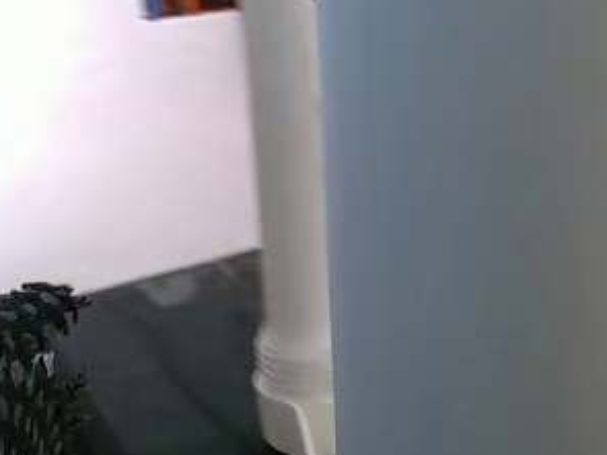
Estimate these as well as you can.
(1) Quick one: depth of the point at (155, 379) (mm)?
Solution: The camera is 544 mm from the point at (155, 379).
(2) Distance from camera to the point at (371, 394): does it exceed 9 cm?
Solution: nope
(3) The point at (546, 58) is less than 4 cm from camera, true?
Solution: nope
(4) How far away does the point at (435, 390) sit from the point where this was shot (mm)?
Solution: Depth: 61 mm.
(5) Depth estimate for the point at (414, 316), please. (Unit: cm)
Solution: 6.1 cm or so.
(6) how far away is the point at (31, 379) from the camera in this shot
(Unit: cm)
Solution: Maybe 8.2 cm.
